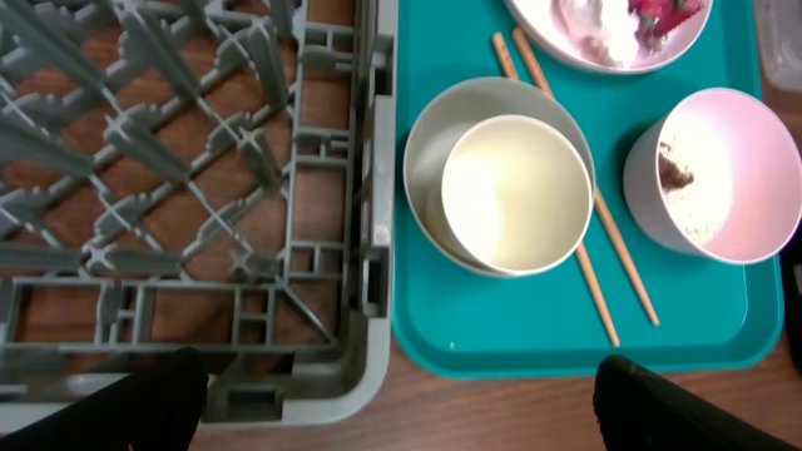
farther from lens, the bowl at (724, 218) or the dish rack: The bowl
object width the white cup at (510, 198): 3.0in
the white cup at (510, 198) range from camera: 7.7in
